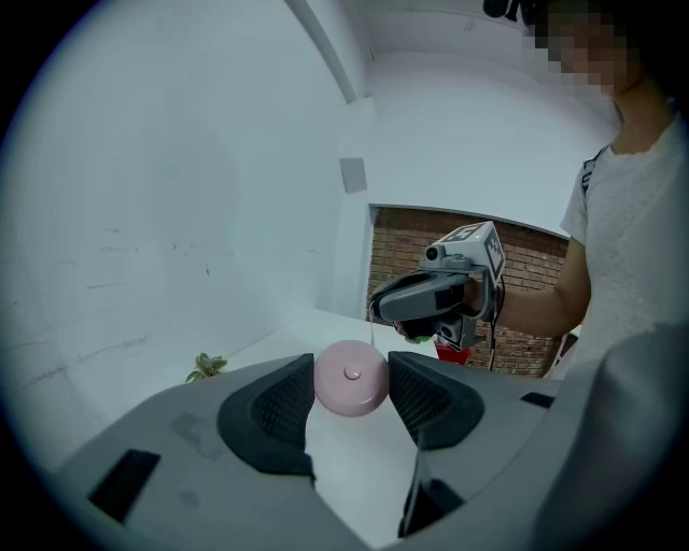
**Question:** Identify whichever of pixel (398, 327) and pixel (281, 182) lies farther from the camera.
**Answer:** Pixel (281, 182)

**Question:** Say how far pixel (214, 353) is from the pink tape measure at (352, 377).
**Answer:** 17.9 inches

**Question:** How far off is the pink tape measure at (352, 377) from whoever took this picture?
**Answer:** 3.3 inches

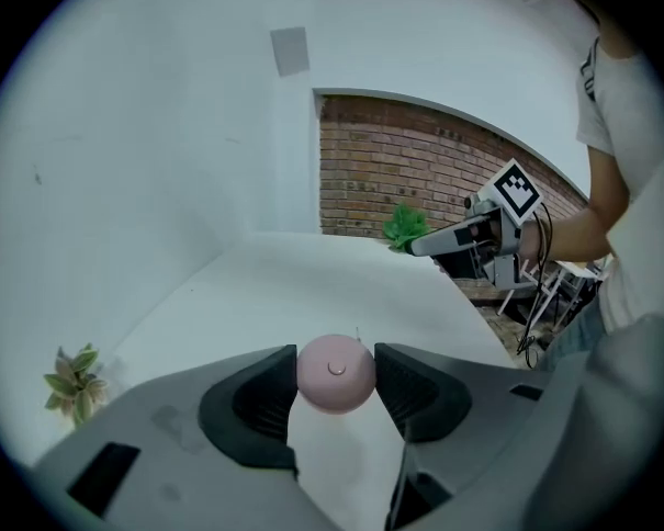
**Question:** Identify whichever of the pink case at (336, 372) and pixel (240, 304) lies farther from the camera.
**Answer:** Pixel (240, 304)

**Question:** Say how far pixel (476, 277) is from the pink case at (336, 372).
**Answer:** 9.7 inches

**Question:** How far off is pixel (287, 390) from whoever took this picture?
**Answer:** 2.9 inches

